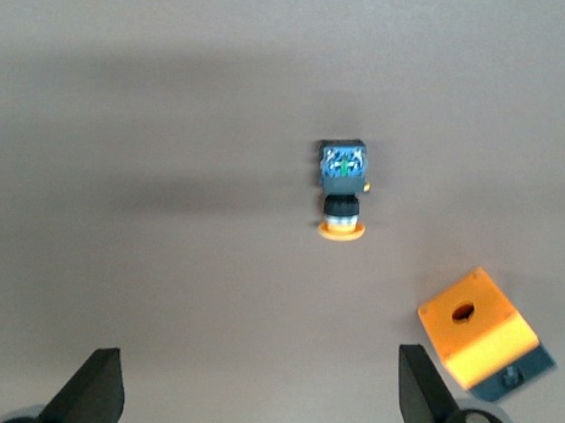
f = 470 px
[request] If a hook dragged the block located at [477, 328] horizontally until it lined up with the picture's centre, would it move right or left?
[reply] left
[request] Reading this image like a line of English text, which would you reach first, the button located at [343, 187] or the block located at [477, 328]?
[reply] the button
